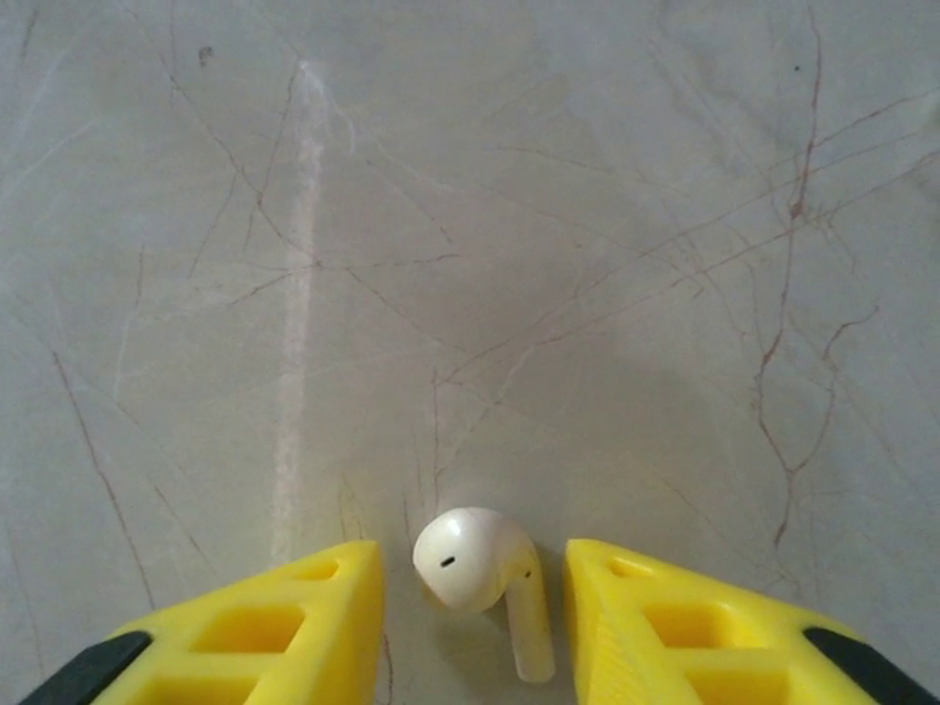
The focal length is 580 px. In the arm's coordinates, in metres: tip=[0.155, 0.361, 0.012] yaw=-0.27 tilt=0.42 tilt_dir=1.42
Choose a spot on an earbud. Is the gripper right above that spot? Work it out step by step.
Earbud: at (475, 558)
Going straight down, the gripper lands at: (472, 572)
Gap right in the image ≈ 0.001 m
Gap up in the image ≈ 0.004 m
Image right, in the arm's axes = (cos(yaw), sin(yaw)) = (cos(-0.27), sin(-0.27)) = (0.964, -0.267)
Image up, in the arm's axes = (-sin(yaw), cos(yaw)) = (0.267, 0.964)
Move = gap right × image right + gap up × image up = 0.001 × (0.964, -0.267) + 0.004 × (0.267, 0.964) = (0.002, 0.004) m
New position = tip + move = (0.155, 0.361) + (0.002, 0.004) = (0.157, 0.365) m
Distance to move = √(0.002² + 0.004²) = 0.004 m
Lined up (within 0.02 m)? 0.004 < 0.02, so yes
